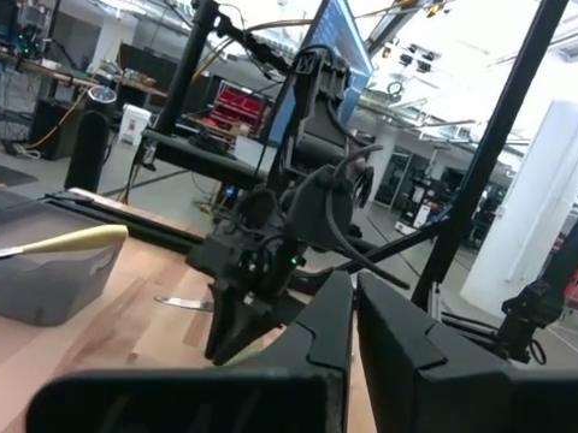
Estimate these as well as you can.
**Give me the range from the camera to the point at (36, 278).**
Depth: 40.6 centimetres.

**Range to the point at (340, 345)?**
The camera is 6.4 centimetres from the point at (340, 345).

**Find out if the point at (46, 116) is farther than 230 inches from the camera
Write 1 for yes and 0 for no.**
0

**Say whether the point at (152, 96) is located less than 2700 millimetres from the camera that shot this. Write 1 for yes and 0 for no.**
0

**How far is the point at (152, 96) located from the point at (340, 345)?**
548.0 centimetres or so.

